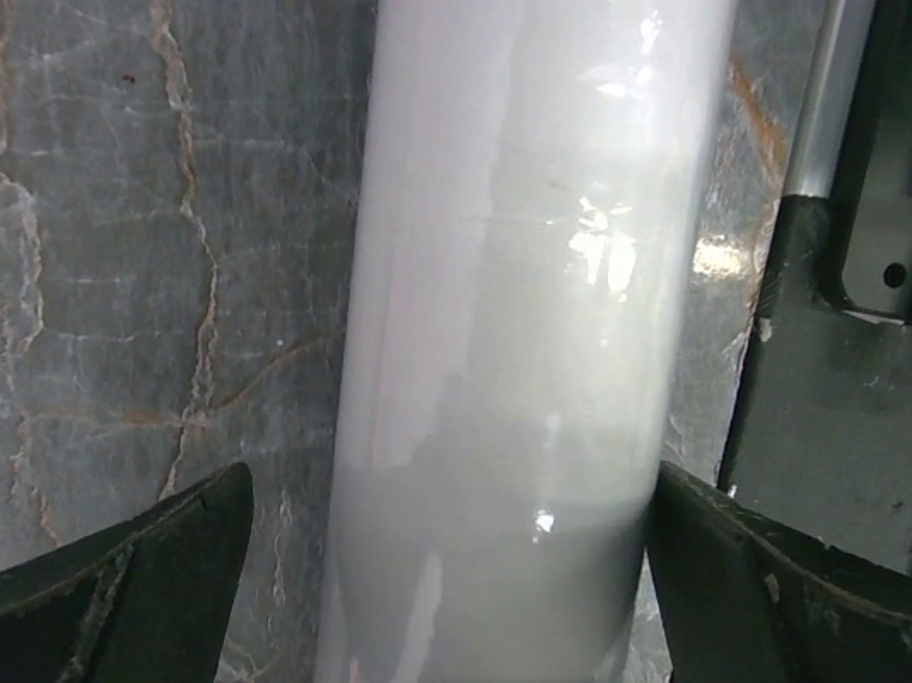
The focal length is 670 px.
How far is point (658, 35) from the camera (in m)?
0.105
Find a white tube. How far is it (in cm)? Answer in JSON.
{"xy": [543, 111], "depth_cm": 10.3}
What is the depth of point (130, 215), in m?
0.154
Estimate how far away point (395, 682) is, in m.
0.119
